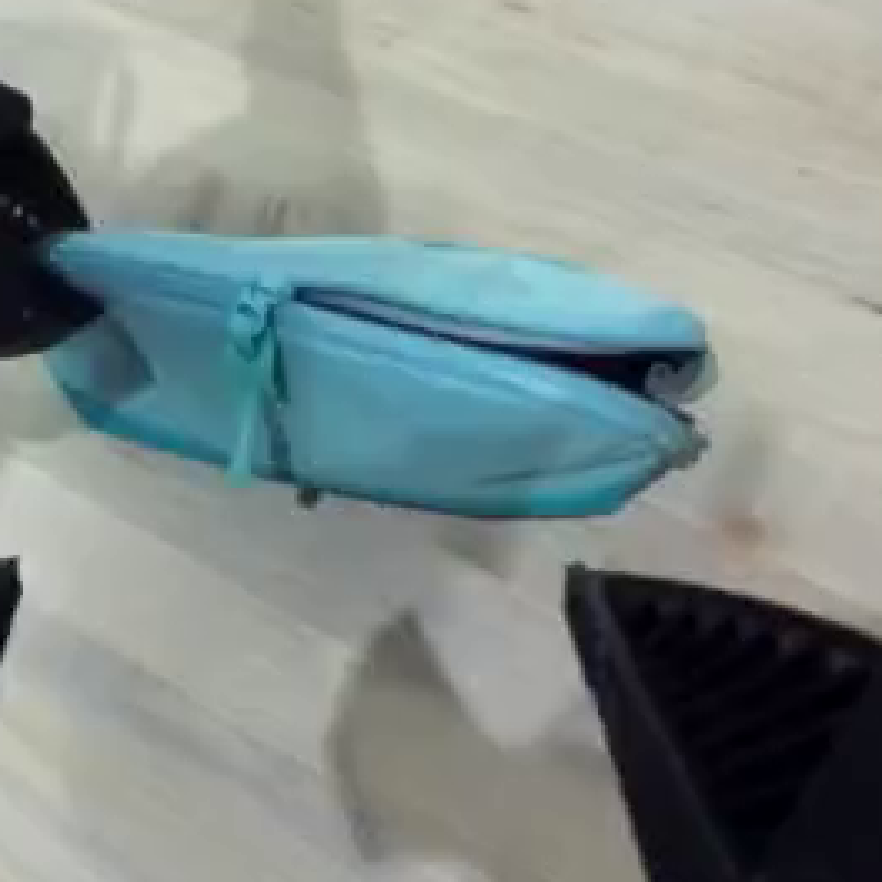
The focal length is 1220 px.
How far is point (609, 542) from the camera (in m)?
0.417
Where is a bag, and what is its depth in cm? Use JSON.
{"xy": [402, 372], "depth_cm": 35.5}
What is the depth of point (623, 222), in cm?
43.1
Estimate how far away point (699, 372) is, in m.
0.383
